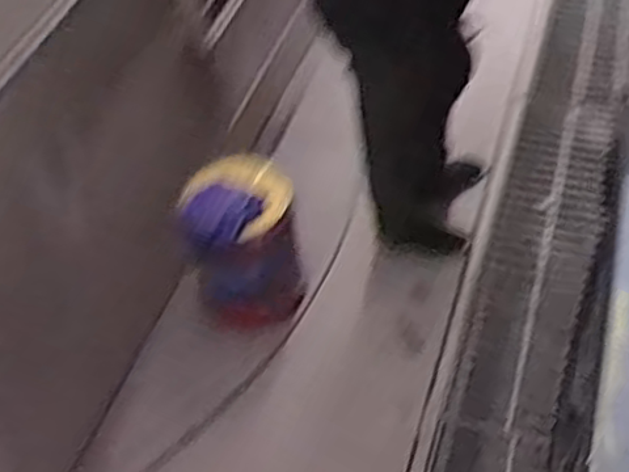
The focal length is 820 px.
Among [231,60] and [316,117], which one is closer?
[231,60]

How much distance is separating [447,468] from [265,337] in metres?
0.501

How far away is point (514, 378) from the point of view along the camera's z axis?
1813 mm

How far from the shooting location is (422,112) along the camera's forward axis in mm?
1862

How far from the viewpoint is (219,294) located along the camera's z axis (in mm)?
1817

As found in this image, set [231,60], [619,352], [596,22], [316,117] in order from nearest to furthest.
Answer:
[619,352], [231,60], [316,117], [596,22]

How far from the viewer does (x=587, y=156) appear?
88.12 inches

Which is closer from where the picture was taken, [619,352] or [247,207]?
[619,352]

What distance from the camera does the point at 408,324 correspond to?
1941mm

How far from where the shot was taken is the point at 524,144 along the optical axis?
231.0 centimetres

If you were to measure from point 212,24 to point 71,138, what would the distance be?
0.447 metres

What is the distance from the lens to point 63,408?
1.706m

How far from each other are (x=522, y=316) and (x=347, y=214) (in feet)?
1.602

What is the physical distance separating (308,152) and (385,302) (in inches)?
18.34

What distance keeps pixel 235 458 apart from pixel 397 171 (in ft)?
2.466

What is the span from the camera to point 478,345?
6.201 ft

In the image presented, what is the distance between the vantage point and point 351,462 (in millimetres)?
1762

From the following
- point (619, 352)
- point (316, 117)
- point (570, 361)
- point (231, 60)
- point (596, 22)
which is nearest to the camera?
point (619, 352)

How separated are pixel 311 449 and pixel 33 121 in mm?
876

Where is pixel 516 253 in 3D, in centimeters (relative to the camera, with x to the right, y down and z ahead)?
(50.4, 4.4, 202.5)

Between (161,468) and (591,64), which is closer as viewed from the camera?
(161,468)

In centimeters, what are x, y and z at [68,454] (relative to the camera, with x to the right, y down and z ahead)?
(-50.4, 44.7, 169.6)

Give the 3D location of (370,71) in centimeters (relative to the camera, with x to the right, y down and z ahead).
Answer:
(11.5, -34.1, 169.5)
